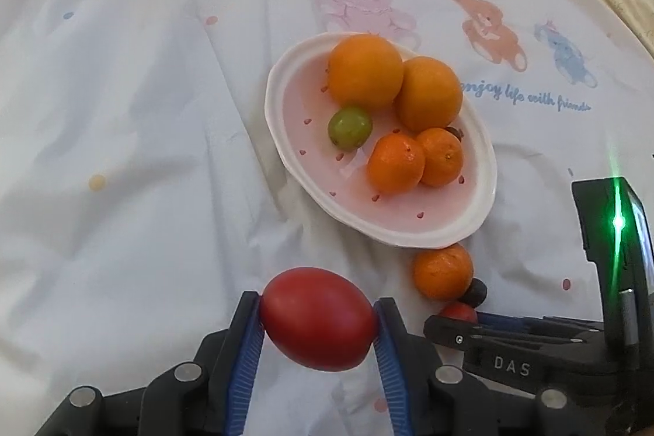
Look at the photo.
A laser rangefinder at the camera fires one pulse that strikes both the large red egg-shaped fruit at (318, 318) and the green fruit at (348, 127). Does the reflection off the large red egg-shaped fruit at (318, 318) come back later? no
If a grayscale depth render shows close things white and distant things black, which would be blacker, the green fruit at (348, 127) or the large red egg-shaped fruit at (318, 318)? the green fruit
